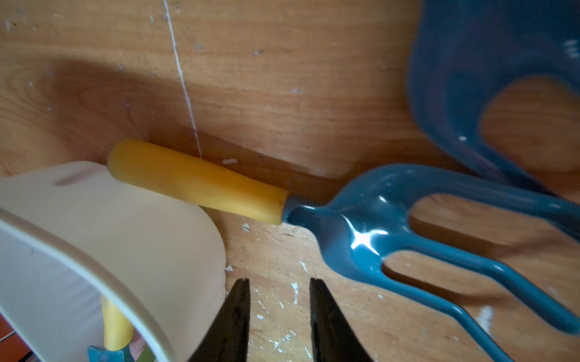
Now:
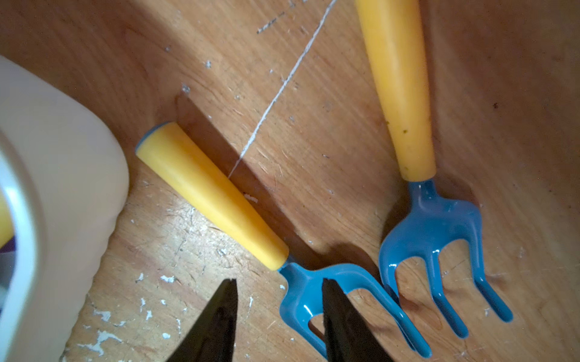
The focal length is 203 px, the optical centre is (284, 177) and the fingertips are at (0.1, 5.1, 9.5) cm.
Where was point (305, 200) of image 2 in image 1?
[277, 124]
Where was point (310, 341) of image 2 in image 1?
[405, 294]
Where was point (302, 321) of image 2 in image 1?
[371, 268]
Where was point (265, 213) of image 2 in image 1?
[251, 168]
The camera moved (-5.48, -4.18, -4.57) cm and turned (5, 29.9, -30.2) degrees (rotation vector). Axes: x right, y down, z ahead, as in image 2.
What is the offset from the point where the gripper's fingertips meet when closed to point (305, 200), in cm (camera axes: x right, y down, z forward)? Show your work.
In image 1: (277, 124)
Lens distortion: small
With the camera's turn undone = (277, 124) rotated by (-5, -29.9, 30.2) degrees = (194, 111)
Disparity in x = 194 − 305 = -111 px
Pixels from centre = 194 − 284 = -90 px
Depth = (focal length × move right − pixels from centre × move ahead) ÷ disparity = (203 × (-5.48) − (-90) × (-4.57)) ÷ (-111) = (-1112.44 − 411.3) ÷ (-111) = -1523.74 ÷ (-111) = 13.7 cm
Right of the camera = (x − centre x) × depth ÷ focal length = (305 − 284) × 13.7 ÷ 203 = 1.4 cm
Down from the camera = (y − centre y) × depth ÷ focal length = (200 − 177) × 13.7 ÷ 203 = 1.6 cm
Offset = (right, down, depth) − fingertips = (1.4, 1.6, 13.7) − (0.1, 5.1, 9.5) = (1.3, -3.5, 4.2) cm
If I closed now, would that point be between the fingertips? no
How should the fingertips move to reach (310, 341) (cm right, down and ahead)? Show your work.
In image 1: (405, 294)
Lens distortion: small
With the camera's turn undone = (405, 294) rotated by (-5, -29.9, 30.2) degrees = (220, 326)
Disparity in x = 220 − 310 = -90 px
Pixels from centre = 220 − 284 = -64 px
Depth = (focal length × move right − pixels from centre × move ahead) ÷ disparity = (203 × (-5.48) − (-64) × (-4.57)) ÷ (-90) = (-1112.44 − 292.48) ÷ (-90) = -1404.92 ÷ (-90) = 15.6 cm
Right of the camera ≈ 2.0 cm
Down from the camera ≈ 11.7 cm
Offset = (right, down, depth) − fingertips = (2.0, 11.7, 15.6) − (0.1, 5.1, 9.5) = (1.9, 6.6, 6.1) cm
If I closed now, would that point be between the fingertips? no
